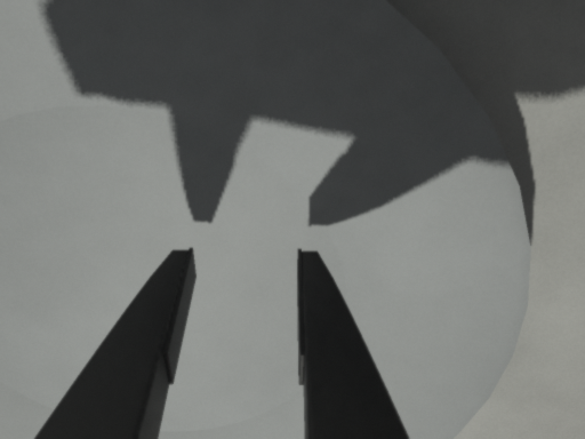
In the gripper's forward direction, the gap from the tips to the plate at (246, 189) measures 0.014 m.
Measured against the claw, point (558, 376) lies right.
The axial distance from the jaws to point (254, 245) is 0.013 m.
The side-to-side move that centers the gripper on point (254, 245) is 0.001 m right.
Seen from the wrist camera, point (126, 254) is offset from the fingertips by 0.036 m left.
